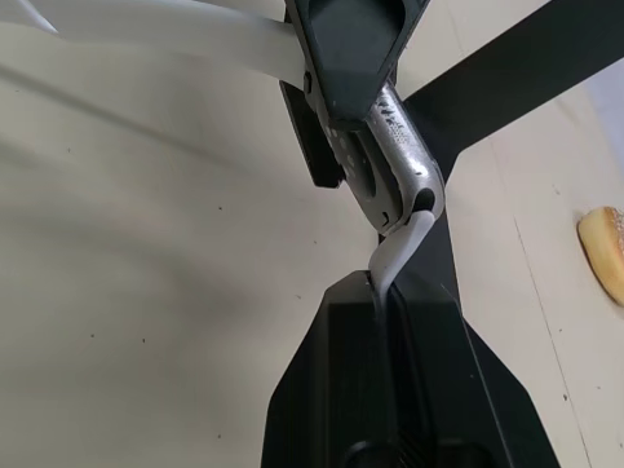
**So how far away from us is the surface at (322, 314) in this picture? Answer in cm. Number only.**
7.4

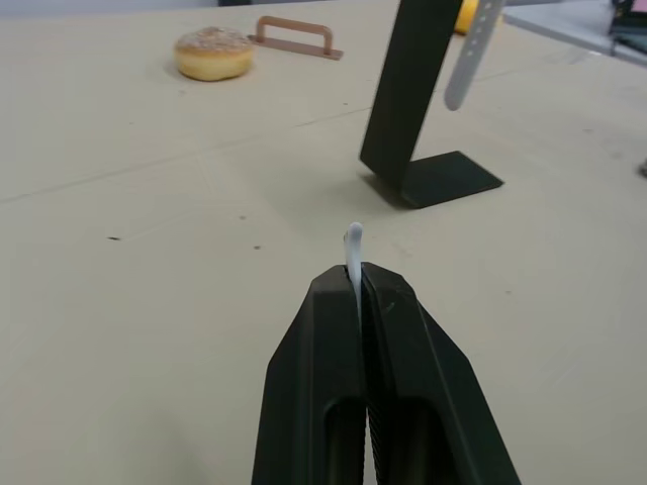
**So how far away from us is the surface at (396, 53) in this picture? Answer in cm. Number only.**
23.4

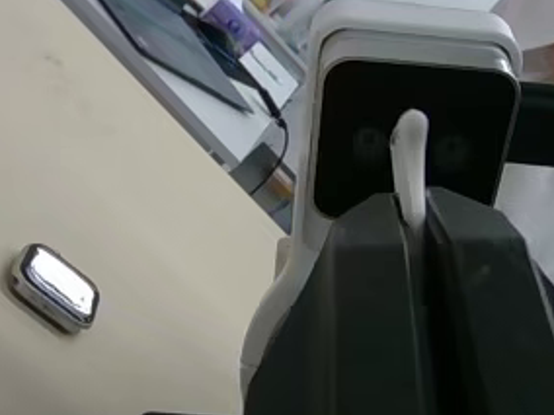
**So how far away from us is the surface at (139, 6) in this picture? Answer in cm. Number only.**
115.5

